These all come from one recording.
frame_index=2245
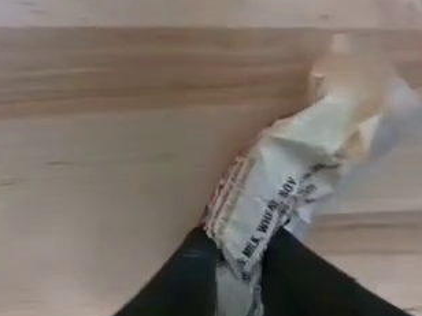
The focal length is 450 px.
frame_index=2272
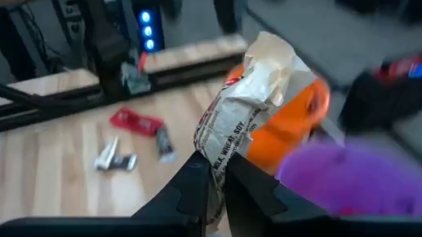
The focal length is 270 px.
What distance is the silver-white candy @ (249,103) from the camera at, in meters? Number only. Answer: 0.103
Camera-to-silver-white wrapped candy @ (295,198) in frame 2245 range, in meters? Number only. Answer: 0.094
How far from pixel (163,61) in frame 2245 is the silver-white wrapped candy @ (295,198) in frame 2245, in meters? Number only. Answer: 0.040
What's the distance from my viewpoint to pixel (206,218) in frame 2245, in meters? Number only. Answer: 0.102
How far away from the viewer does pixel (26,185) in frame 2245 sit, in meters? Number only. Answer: 0.098
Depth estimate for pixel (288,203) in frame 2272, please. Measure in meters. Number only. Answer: 0.065
